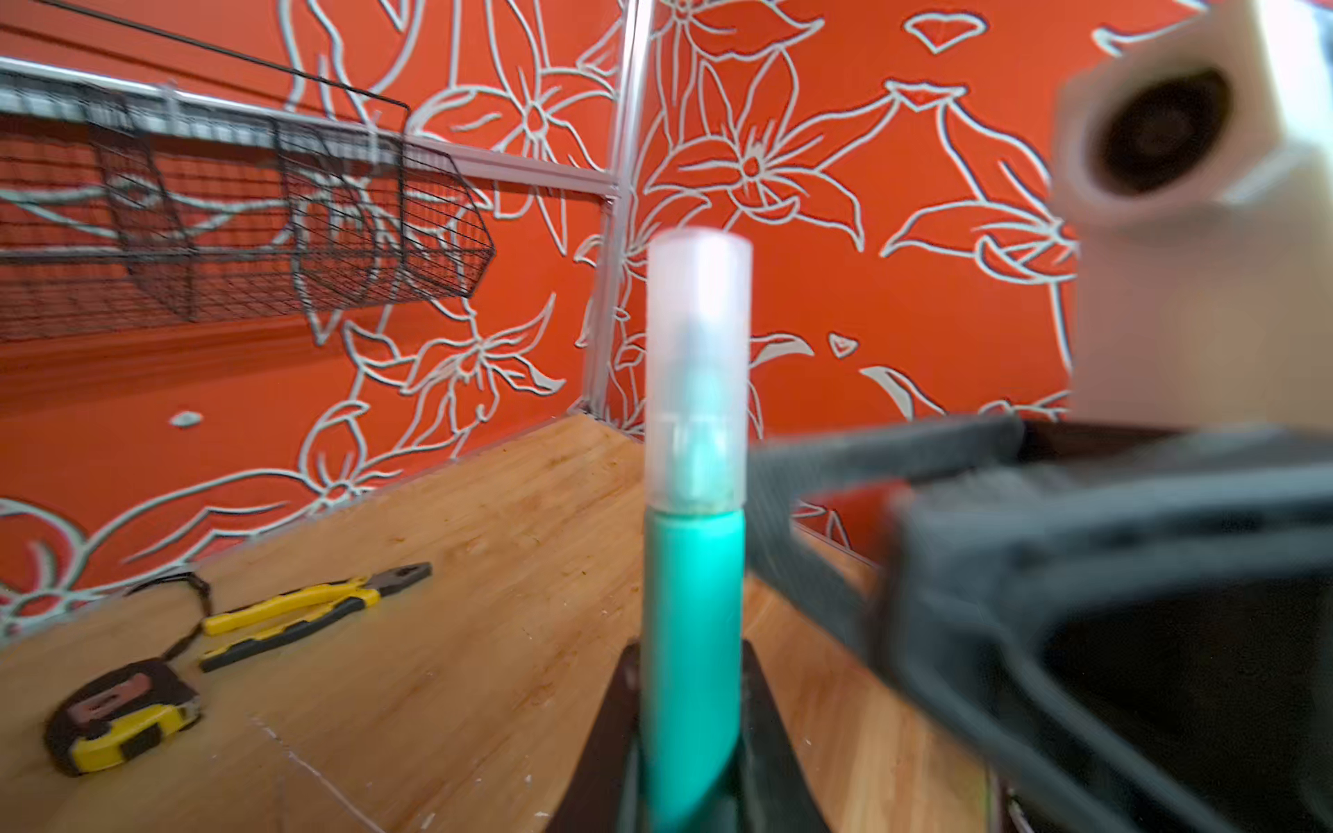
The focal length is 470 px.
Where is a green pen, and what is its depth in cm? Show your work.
Pixel: (691, 458)
Opposite edges: (645, 530), (743, 532)
Size in pixels = sqrt((743 - 645)^2 + (532 - 530)^2) = 98 px
True size ≈ 1.4 cm
Distance from the camera = focal length * true size / size in pixels = 470 * 1.4 / 98 = 6.7 cm
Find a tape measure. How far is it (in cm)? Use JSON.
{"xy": [136, 704], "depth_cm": 32.7}
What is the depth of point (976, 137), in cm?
55.6
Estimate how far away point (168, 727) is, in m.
0.33
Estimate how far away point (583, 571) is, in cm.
55.4
